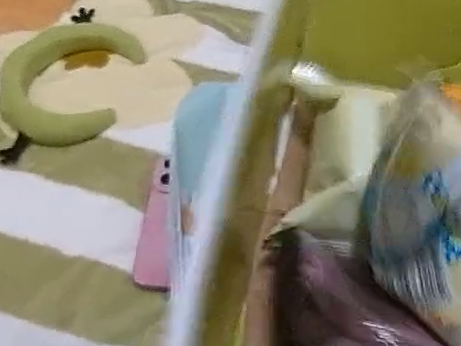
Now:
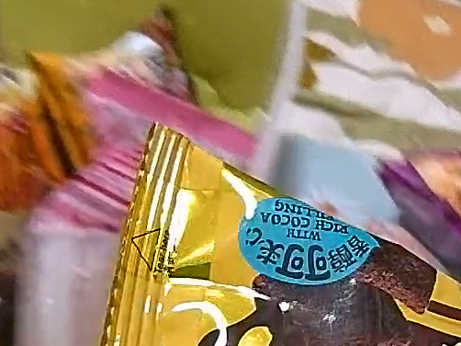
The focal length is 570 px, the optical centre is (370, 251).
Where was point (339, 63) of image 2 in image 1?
out of view
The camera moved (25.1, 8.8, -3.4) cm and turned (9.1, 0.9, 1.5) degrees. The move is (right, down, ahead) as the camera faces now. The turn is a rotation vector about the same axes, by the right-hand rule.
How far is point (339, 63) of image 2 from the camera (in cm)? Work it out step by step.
In image 1: out of view, so can't triangulate
Estimated depth: about 85.0 cm
